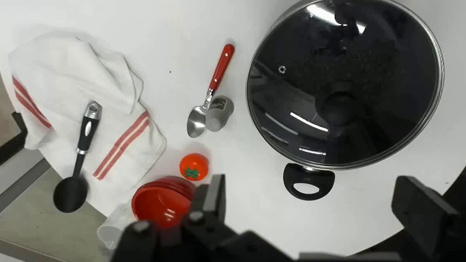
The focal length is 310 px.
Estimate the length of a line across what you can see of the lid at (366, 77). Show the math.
Actual span ~ 24.9 cm
Edge pixels: (246, 98), (443, 65)
Span in pixels = sqrt((443 - 246)**2 + (98 - 65)**2) = 200 px
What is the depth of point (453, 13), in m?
0.430
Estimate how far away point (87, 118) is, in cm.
62.0
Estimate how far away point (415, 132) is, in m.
0.413
